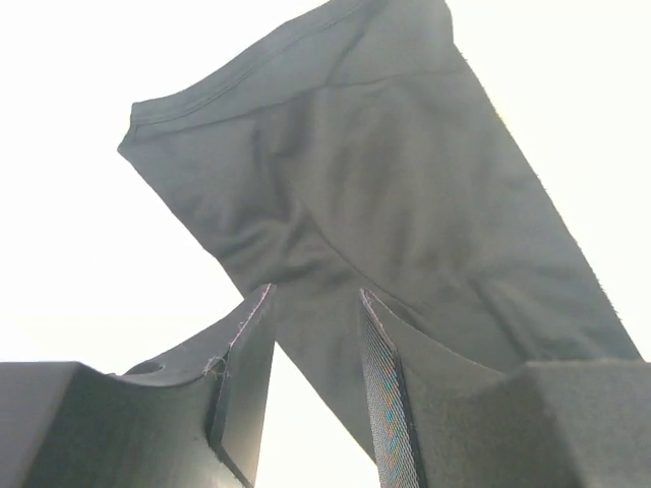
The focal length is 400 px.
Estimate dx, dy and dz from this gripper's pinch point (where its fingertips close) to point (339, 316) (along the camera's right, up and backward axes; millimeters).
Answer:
(16, -30, -126)

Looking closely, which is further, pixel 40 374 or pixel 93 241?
pixel 93 241

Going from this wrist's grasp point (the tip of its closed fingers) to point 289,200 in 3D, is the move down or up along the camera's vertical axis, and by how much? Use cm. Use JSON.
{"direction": "up", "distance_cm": 4.9}

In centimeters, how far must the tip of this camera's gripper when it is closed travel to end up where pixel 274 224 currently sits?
12.0

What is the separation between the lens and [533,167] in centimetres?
32.3

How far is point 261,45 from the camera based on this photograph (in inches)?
10.12

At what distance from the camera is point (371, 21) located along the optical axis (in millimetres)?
279

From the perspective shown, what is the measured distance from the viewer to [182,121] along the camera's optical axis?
0.244 metres

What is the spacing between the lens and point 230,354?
85 millimetres

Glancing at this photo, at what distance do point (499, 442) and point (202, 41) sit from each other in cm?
27.0

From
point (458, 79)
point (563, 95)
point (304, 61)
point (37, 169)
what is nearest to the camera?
point (37, 169)

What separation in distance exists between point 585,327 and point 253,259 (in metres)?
0.294

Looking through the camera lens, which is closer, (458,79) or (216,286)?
(216,286)

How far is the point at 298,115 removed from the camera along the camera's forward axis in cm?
26.5

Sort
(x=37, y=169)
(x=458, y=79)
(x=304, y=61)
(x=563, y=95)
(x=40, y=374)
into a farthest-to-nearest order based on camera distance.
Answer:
(x=563, y=95), (x=458, y=79), (x=304, y=61), (x=37, y=169), (x=40, y=374)

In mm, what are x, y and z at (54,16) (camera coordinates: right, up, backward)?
(-149, 130, -223)

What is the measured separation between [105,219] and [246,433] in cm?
18.4

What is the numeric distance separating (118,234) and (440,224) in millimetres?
220

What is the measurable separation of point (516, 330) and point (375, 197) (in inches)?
6.40

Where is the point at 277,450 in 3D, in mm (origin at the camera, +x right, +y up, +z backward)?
(-27, -136, -265)

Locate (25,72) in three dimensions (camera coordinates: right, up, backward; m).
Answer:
(-0.162, 0.097, -0.219)

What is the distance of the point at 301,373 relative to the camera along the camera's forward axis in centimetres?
26.9

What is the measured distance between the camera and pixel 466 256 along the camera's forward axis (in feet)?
1.001

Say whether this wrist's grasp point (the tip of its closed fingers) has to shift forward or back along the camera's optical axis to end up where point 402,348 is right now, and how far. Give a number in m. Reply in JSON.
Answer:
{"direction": "back", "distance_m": 0.061}

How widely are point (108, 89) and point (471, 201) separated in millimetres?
259

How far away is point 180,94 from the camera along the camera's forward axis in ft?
0.797

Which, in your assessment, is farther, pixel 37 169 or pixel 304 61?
pixel 304 61
